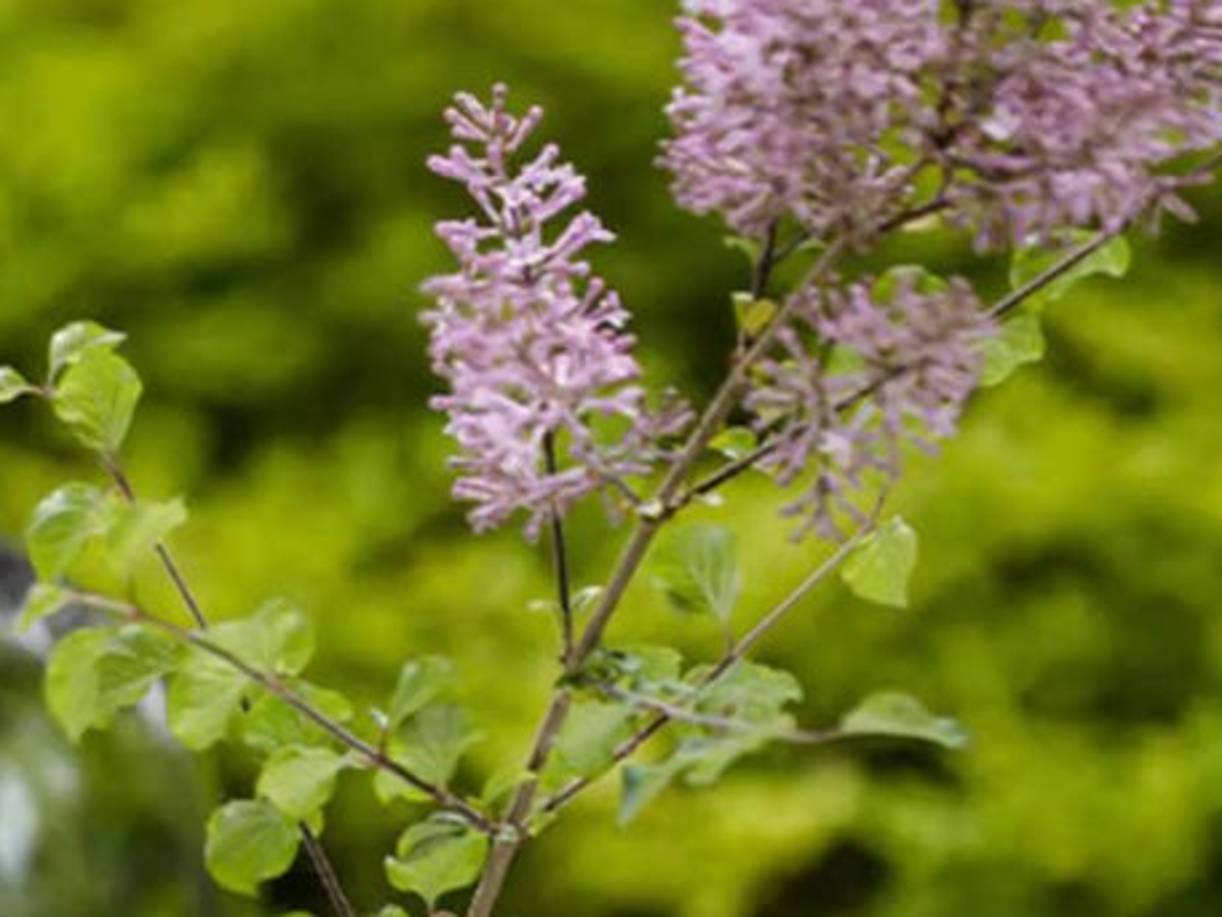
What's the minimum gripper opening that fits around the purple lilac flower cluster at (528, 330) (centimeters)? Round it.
Width-wise, the purple lilac flower cluster at (528, 330) comes in at 3 centimeters.
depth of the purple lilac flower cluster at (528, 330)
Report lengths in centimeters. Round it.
The purple lilac flower cluster at (528, 330) sits 106 centimeters from the camera.
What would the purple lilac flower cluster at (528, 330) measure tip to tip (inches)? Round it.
The physical length of the purple lilac flower cluster at (528, 330) comes to roughly 3 inches.
